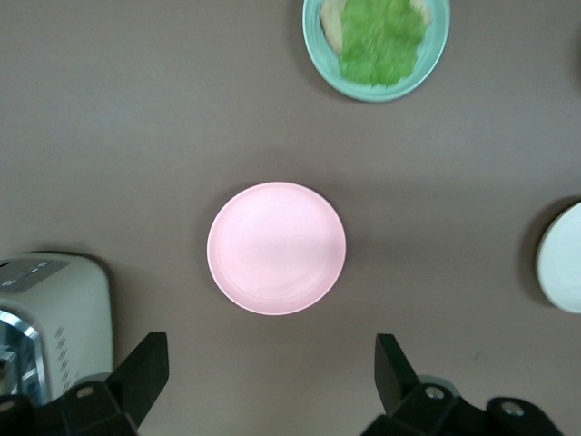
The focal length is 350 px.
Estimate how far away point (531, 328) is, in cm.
61.4
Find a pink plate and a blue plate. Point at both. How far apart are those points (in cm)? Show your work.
Pink plate: pixel (277, 245), depth ≈ 52.1 cm
Blue plate: pixel (325, 61), depth ≈ 46.8 cm
Offset across the image ≈ 25.8 cm
Depth offset = 52.1 - 46.8 = 5.3 cm
Total distance = √(offset across the image² + depth offset²) = √(25.8² + 5.3²) = 26.3 cm
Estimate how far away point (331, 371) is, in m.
0.587
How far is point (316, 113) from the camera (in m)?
0.494
